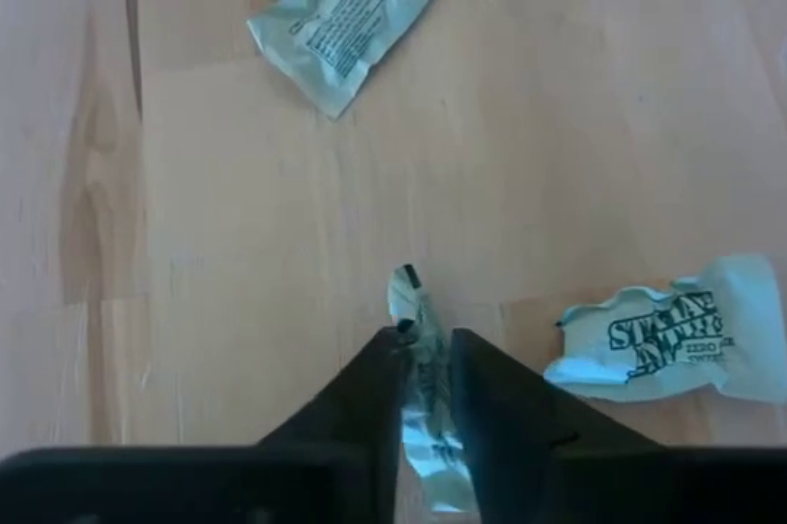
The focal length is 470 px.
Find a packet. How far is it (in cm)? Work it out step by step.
Location: (658, 342)
Edges: (563, 328), (783, 328)
Size in the image = 783 - 563 = 220 px
Actual size ≈ 4.9 cm
Depth = focal length · actual size / size in the image = 470 · 4.9 / 220 = 10.5 cm
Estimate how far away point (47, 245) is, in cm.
11.9
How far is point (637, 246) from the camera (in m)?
0.118
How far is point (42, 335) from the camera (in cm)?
11.4
